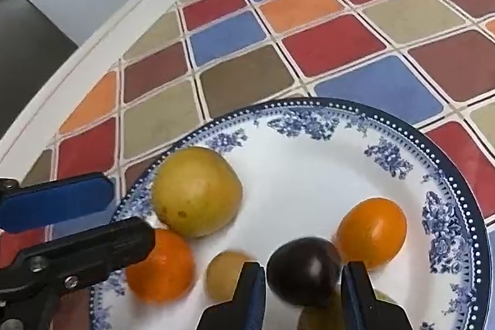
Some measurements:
Question: To be at the dark purple fruit at 302,270, must the plate at 305,158 go farther from the camera or closer to it?
Answer: Closer.

Question: Relative to the plate at 305,158, is the dark purple fruit at 302,270 up or down in the image?
Answer: Down.

Question: The gripper's maximum opening is 4 cm. Is the dark purple fruit at 302,270 too wide to go between the fingers? Reply YES or NO.
Answer: NO.

